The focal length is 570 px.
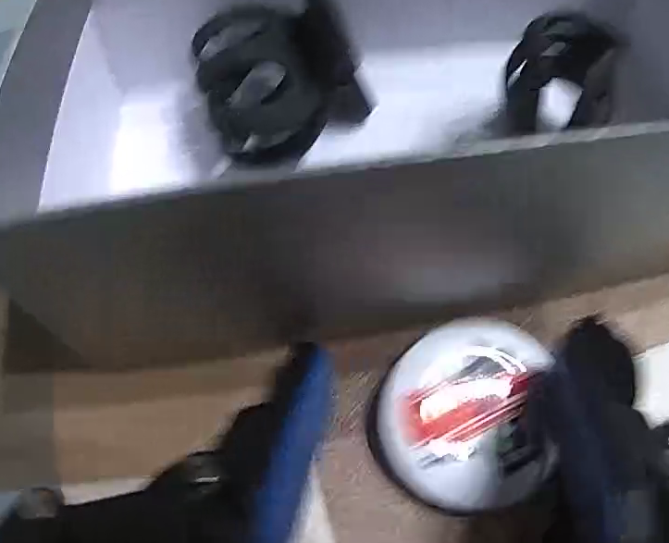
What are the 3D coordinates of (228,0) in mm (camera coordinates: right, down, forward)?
(-34, -78, 152)

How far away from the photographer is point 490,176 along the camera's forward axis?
86 mm

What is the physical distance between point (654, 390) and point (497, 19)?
0.409ft

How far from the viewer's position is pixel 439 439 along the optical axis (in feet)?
0.378

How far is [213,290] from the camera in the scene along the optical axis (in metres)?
0.106

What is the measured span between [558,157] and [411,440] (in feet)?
0.214

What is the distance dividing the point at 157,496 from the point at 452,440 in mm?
63

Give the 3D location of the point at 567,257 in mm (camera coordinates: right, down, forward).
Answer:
(50, -3, 116)

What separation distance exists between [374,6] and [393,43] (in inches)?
0.63

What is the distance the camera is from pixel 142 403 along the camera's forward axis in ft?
0.434

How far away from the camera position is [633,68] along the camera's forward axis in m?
0.166

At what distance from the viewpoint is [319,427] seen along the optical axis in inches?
4.31

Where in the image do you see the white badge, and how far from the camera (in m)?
(463,425), 0.116 m

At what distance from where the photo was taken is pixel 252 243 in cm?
9.4

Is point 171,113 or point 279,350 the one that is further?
point 171,113

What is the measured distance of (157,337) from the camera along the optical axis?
121mm

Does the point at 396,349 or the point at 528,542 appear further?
the point at 396,349
